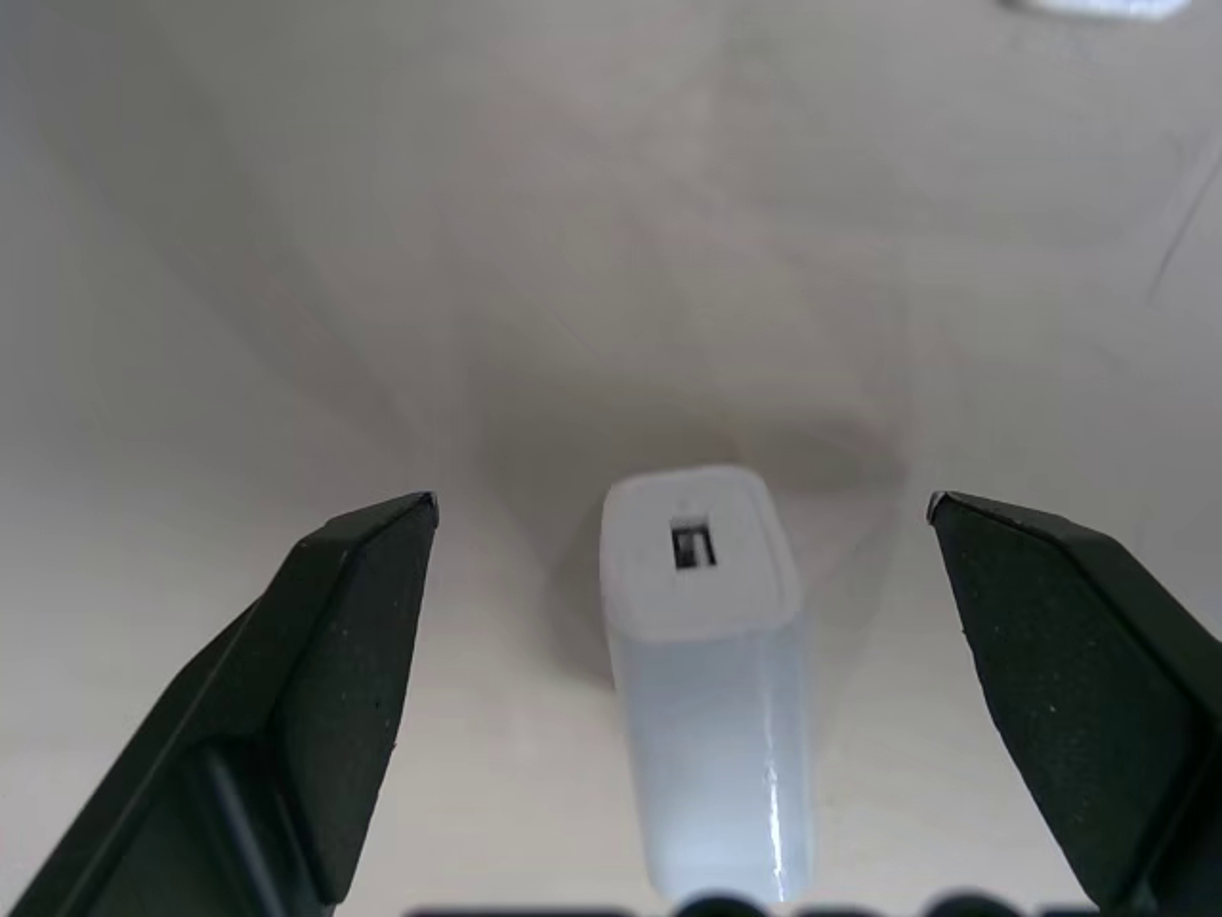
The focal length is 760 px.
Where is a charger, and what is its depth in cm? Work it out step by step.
Pixel: (703, 660)
Endpoints: (618, 701), (802, 677)
Apparent span = √((802 − 618)² + (701 − 677)²) = 186 px
Real span ≈ 2.3 cm
Distance = focal length × real span / apparent span = 760 × 2.3 / 186 = 9.4 cm
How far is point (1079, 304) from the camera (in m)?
0.098
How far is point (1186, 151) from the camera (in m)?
0.090
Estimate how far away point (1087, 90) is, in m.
0.086
